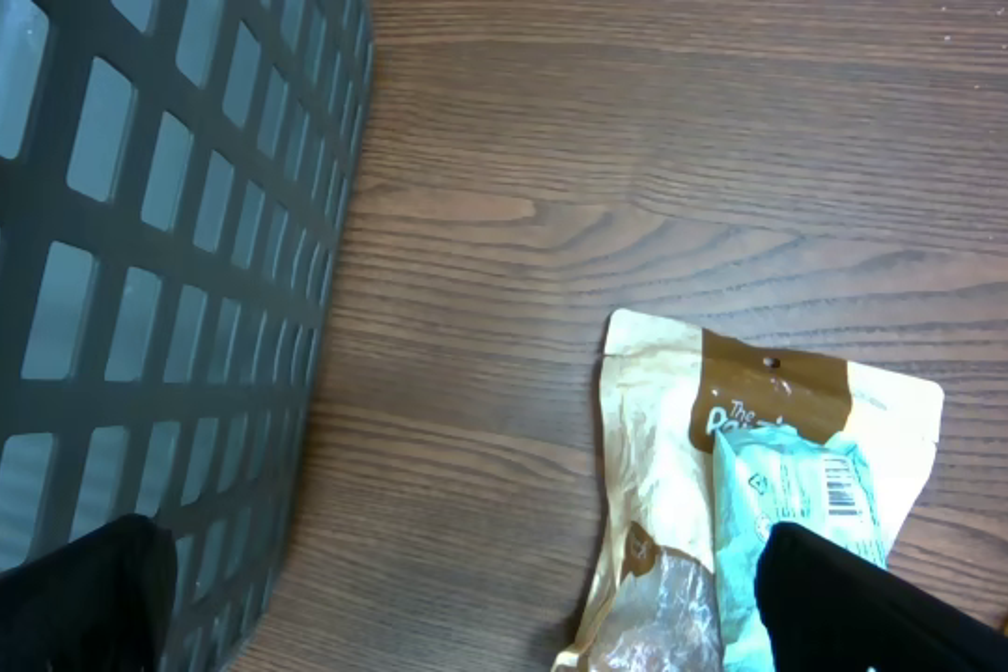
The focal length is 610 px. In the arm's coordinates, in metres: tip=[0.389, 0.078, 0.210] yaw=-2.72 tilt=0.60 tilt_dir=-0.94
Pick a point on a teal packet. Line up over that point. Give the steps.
Teal packet: at (790, 478)
Spot straight below the gripper: (511, 457)
Gap right in the picture ≈ 0.116 m
Gap up in the picture ≈ -0.004 m
Picture right, in the arm's axes = (cos(yaw), sin(yaw)) = (cos(-2.72), sin(-2.72)) = (-0.912, -0.409)
Picture up, in the arm's axes = (-sin(yaw), cos(yaw)) = (0.409, -0.912)
Move = gap right × picture right + gap up × picture up = 0.116 × (-0.912, -0.409) + (-0.004) × (0.409, -0.912) = (-0.107, -0.044) m
New position = tip + move = (0.389, 0.078) + (-0.107, -0.044) = (0.282, 0.034) m
Length of the move = √((-0.107)² + (-0.044)²) = 0.116 m
Lined up before the move (within 0.02 m)? 0.116 ≥ 0.02, so no
